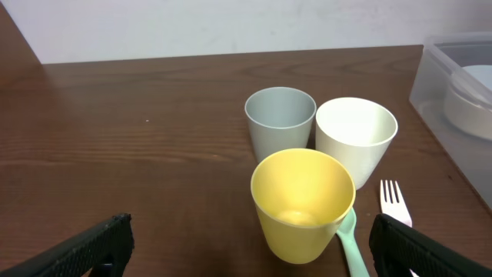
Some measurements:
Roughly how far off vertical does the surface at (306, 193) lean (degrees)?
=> 5
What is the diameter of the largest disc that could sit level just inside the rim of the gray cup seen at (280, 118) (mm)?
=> 72
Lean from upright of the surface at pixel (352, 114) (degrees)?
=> 9
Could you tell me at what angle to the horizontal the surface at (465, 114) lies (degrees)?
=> 83
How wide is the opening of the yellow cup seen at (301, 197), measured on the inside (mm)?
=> 70
